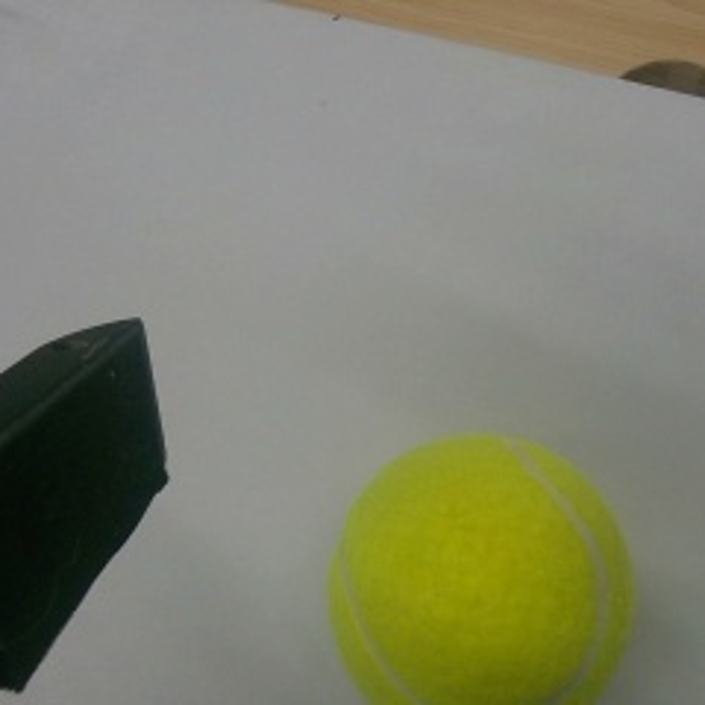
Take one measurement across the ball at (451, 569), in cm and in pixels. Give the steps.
Actual span: about 6.2 cm
Edge pixels: (330, 569), (633, 569)
Apparent span = 633 - 330 = 303 px
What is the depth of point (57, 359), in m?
0.07
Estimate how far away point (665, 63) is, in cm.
27.8
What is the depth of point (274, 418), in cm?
20.9
